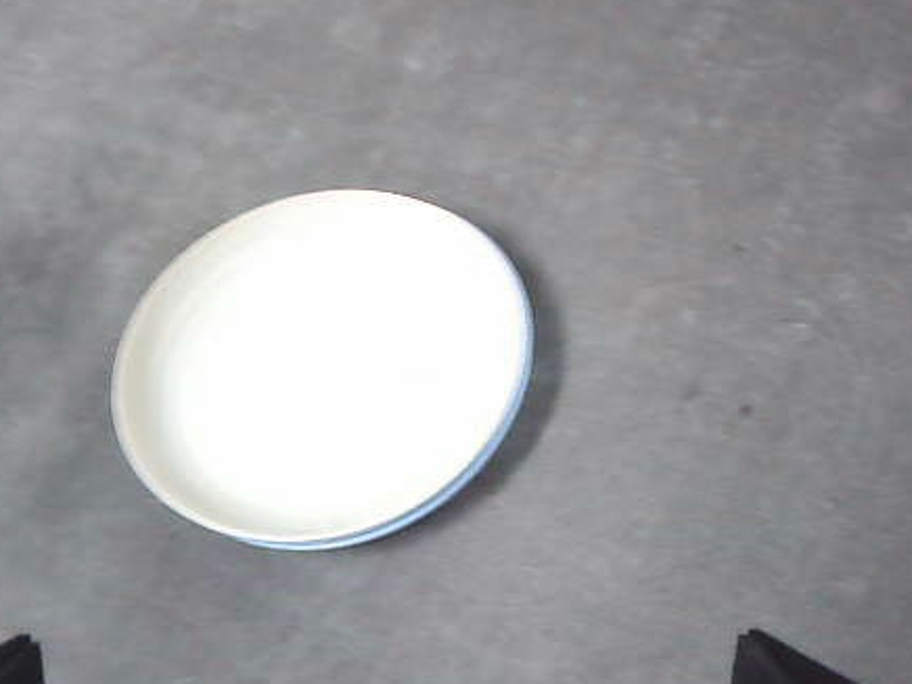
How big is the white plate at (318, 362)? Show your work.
Real size: about 21.5 cm
Edges: (114, 370), (532, 370)
Apparent size = 532 - 114 = 418 px
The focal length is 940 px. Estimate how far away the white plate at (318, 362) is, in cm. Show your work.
Distance from the camera = focal length * real size / apparent size = 940 * 21.5 / 418 = 48.3 cm
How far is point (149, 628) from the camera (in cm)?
44.7
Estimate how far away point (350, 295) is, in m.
0.495
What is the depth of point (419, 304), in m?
0.477
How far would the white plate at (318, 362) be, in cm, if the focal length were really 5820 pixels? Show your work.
Distance from the camera = focal length * real size / apparent size = 5820 * 21.5 / 418 = 299.4 cm
